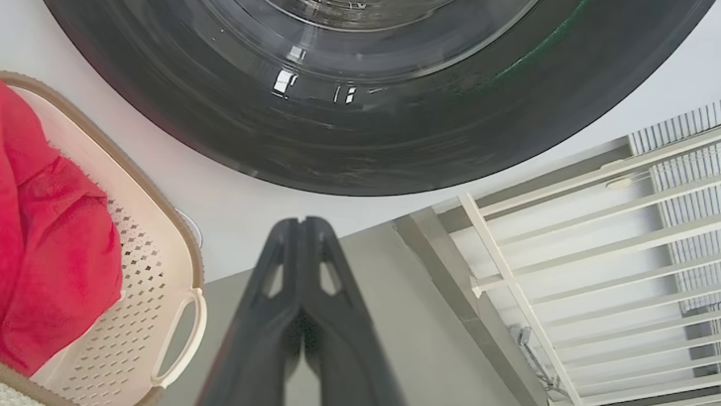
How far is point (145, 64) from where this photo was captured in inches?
15.38

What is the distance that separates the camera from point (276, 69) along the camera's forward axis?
0.413 metres

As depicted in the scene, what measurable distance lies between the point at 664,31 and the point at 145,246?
0.490 metres

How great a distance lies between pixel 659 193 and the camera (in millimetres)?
1584

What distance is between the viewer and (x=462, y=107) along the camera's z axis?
40.9 cm

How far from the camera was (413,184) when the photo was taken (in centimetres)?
43.0

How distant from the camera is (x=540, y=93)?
15.17 inches

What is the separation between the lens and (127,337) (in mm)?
492

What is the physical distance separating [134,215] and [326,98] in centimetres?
23.9

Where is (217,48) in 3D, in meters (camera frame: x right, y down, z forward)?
(-0.122, -0.134, 0.397)

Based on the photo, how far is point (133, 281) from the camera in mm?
507

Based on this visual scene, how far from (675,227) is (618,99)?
1540 millimetres

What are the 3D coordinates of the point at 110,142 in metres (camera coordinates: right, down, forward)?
(-0.244, -0.059, 0.441)

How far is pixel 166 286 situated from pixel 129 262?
48 millimetres

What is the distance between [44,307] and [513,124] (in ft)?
1.423

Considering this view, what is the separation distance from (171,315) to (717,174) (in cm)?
164.8

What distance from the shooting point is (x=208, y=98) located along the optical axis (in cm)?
40.8

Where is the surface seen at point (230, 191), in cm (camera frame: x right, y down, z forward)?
(-13.1, -1.2, 47.5)
